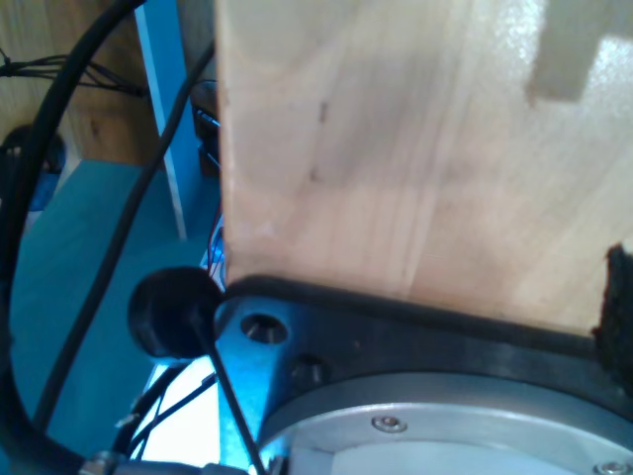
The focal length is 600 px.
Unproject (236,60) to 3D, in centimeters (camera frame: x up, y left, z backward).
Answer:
(3.1, 1.3, -10.3)

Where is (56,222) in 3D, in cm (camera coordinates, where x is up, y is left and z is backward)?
(4.3, 57.1, -134.7)

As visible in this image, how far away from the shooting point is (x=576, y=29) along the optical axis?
0.089 metres

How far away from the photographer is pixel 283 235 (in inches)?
5.07

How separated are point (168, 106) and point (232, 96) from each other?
1092 mm

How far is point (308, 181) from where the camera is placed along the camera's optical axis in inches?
4.62

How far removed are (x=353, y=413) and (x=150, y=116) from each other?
1301 mm

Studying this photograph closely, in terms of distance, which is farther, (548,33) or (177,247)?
(177,247)

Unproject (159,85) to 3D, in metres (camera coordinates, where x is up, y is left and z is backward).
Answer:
(0.282, 0.280, -1.098)

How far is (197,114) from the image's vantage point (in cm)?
125.6

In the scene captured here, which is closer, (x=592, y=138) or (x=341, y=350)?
(x=592, y=138)

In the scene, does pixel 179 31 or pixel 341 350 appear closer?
pixel 341 350

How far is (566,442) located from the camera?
0.457ft

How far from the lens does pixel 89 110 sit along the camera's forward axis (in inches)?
54.10

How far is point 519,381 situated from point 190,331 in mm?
79

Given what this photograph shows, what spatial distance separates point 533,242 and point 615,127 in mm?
28

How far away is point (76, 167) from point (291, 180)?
1479mm

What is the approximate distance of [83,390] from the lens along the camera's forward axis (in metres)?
1.054

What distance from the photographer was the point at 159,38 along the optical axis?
1075mm

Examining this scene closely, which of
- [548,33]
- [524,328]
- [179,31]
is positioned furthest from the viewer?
[179,31]

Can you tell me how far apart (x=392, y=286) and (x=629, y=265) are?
47 mm

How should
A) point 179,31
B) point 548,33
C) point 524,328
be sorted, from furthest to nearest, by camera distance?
point 179,31, point 524,328, point 548,33

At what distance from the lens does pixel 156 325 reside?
0.479 ft
